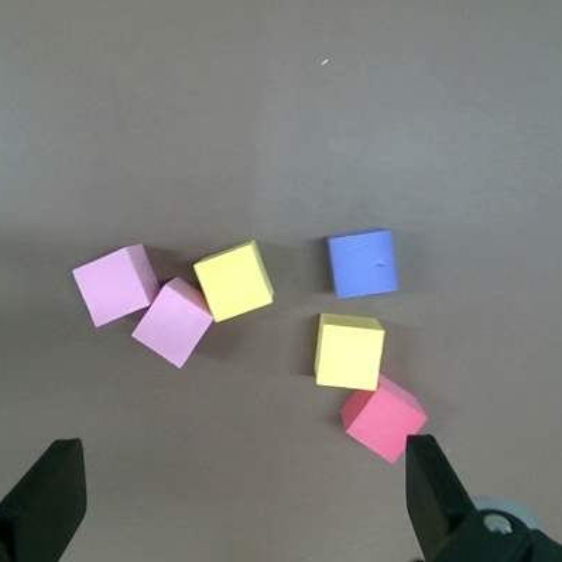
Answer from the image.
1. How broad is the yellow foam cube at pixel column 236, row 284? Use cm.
Approximately 6.6 centimeters
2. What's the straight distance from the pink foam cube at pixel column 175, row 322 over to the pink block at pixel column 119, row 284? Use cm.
Approximately 6.7 centimeters
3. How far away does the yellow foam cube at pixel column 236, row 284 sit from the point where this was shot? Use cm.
Approximately 54.1 centimeters
